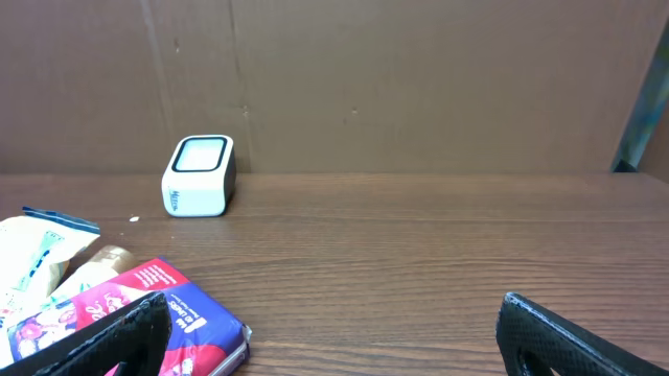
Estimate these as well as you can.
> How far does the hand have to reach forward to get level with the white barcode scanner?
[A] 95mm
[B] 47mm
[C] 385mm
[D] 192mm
[C]
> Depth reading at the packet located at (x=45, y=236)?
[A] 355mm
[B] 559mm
[A]
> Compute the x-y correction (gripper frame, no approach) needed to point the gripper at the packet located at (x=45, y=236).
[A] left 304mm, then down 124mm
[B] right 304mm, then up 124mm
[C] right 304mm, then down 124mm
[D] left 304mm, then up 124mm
[A]
